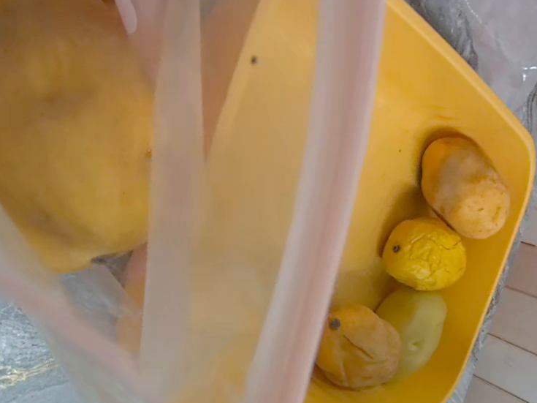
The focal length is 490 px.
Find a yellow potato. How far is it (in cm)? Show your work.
Pixel: (463, 188)
Endpoints: (432, 143), (494, 233)
Size in the image = sqrt((494 - 432)^2 + (233 - 143)^2) = 109 px
Actual size: about 9.0 cm
Distance = focal length * actual size / size in the image = 490 * 9.0 / 109 = 40.5 cm
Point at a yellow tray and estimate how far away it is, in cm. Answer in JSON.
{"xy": [434, 99], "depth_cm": 36.5}
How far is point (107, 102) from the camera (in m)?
0.159
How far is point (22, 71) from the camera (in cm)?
15.1
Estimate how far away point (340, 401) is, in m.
0.388
